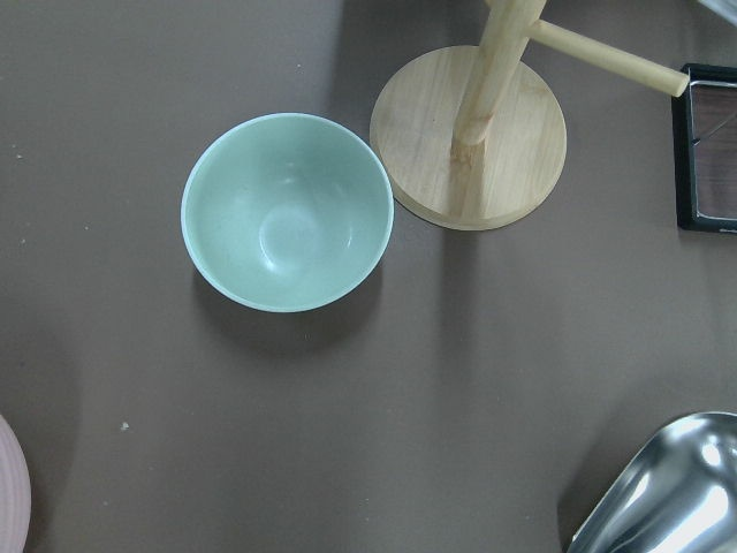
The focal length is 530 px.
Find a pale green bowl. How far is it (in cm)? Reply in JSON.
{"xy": [287, 213], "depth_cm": 38.3}
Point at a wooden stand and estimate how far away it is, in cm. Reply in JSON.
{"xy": [473, 144], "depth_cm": 39.8}
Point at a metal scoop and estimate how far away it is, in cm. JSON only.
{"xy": [668, 490], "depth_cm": 33.2}
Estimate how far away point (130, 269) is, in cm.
38.5
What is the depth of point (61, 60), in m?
0.423
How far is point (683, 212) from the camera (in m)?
0.396
